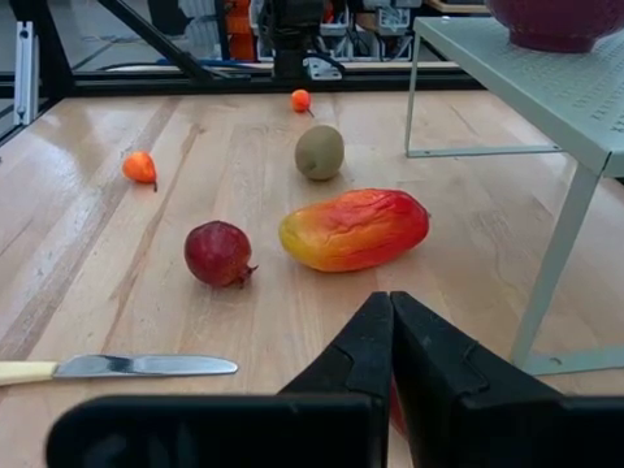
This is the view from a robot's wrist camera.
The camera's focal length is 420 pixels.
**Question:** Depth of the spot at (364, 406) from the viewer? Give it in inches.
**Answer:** It's roughly 1.3 inches from the lens.

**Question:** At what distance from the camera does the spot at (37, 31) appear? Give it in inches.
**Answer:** That's 25.4 inches.

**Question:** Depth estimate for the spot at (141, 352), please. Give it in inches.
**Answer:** About 11.2 inches from the camera.

